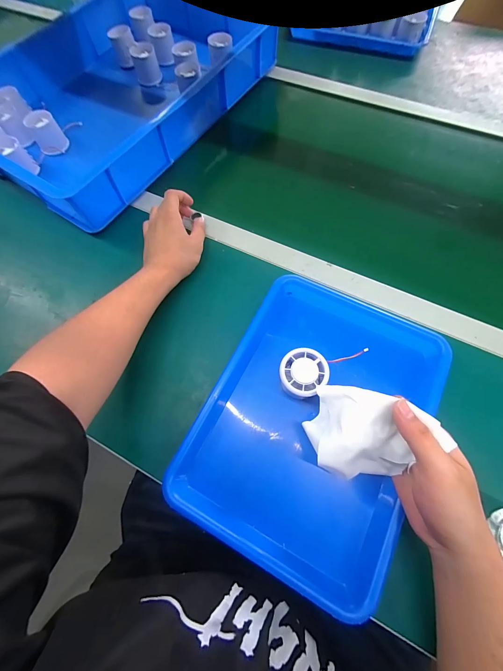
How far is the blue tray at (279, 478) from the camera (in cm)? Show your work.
Endpoints: (376, 308), (266, 572)
Physical size ≈ 35.9 cm
Size in the image = √((376 - 266)² + (572 - 308)²) = 286 px
Focal length ≈ 280 px
Depth = focal length × physical size / size in the image = 280 × 35.9 / 286 = 35.1 cm
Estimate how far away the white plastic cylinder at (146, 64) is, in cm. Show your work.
Endpoints: (139, 42), (152, 86)
Physical size ≈ 9.8 cm
Size in the image = √((152 - 139)² + (86 - 42)²) = 46 px
Depth = focal length × physical size / size in the image = 280 × 9.8 / 46 = 59.7 cm
